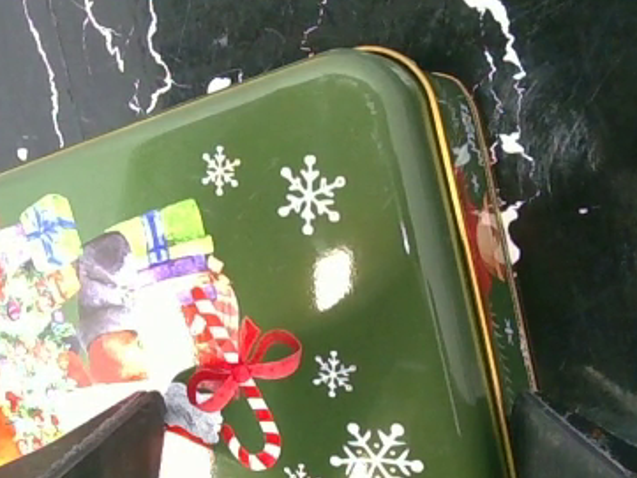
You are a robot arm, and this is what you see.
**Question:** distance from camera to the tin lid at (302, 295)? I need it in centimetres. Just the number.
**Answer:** 13.1

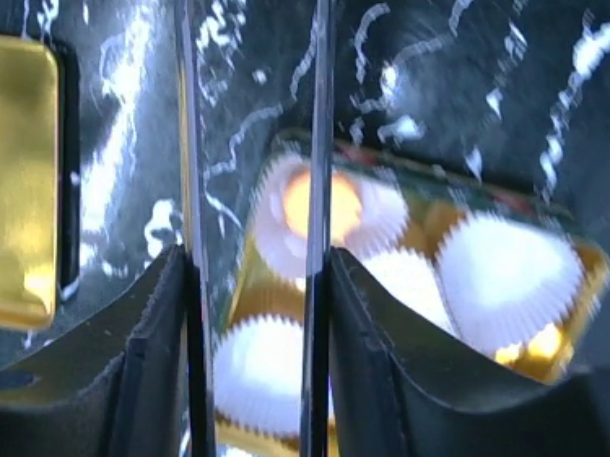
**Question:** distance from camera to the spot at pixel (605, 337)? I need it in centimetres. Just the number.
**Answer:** 37.3

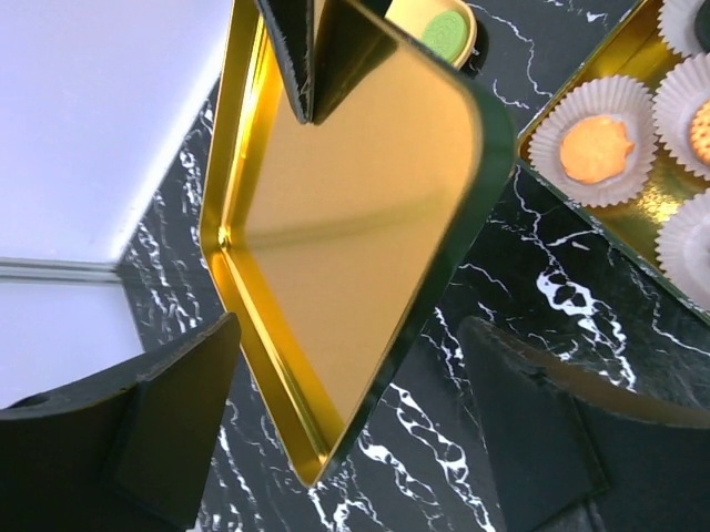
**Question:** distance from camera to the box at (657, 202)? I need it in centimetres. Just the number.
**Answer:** 25.5

